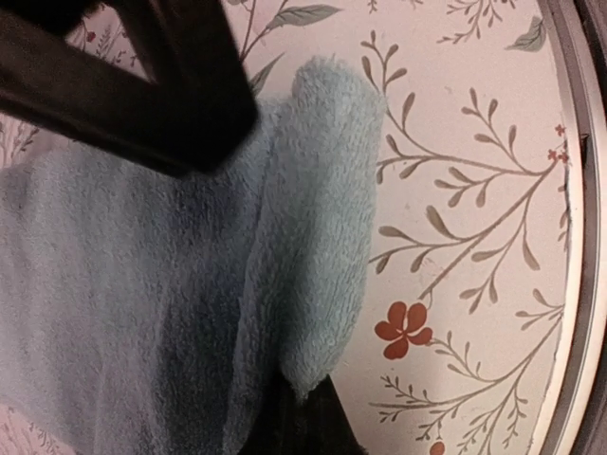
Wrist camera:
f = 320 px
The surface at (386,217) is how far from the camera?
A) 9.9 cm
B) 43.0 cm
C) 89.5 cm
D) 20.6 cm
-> A) 9.9 cm
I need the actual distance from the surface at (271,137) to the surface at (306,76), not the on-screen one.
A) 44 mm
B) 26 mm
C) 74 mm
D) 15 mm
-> B) 26 mm
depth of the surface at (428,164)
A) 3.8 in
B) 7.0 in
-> A) 3.8 in
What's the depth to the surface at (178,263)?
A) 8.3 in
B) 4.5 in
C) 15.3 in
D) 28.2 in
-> B) 4.5 in
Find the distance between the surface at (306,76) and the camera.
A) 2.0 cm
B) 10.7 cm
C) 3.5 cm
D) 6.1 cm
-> B) 10.7 cm
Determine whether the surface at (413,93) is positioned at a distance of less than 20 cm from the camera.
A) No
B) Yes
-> B) Yes
